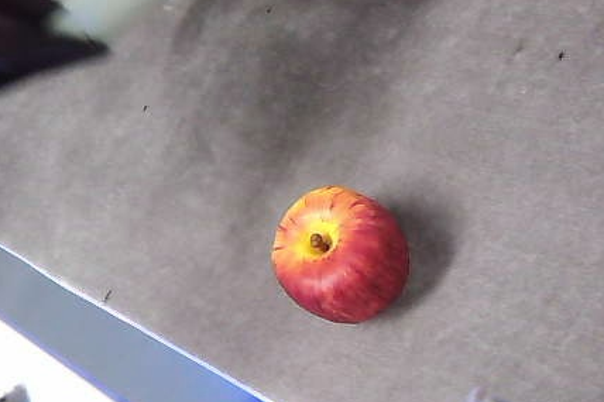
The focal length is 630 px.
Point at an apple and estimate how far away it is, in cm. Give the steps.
Position in the image: (342, 251)
Opposite edges: (278, 224), (402, 286)
Size in the image = sqrt((402 - 278)^2 + (286 - 224)^2) = 139 px
Real size ≈ 7.3 cm
Depth = focal length * real size / size in the image = 630 * 7.3 / 139 = 33.1 cm
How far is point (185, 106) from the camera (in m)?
0.490
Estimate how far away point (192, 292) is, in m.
0.429
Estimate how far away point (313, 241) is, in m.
0.331
